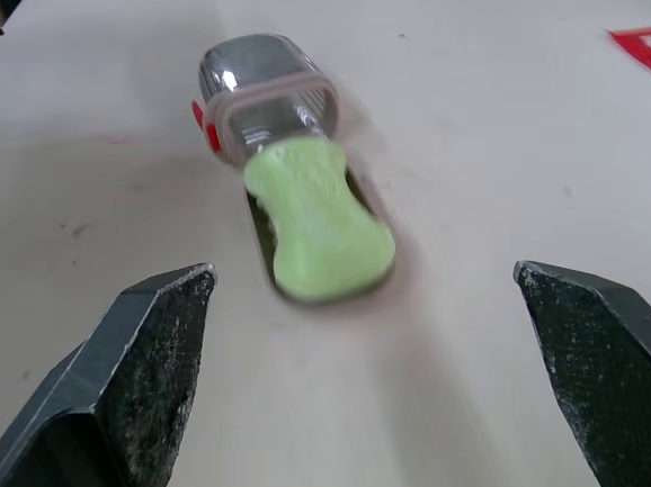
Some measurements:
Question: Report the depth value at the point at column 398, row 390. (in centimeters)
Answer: About 16.3 cm.

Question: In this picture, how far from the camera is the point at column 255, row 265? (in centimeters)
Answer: About 21.1 cm.

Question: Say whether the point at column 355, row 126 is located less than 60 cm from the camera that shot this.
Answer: Yes.

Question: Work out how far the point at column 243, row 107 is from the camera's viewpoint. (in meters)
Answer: About 0.228 m.

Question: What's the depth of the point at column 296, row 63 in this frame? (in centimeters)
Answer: About 24.9 cm.

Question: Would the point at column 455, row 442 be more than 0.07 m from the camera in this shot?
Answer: Yes.

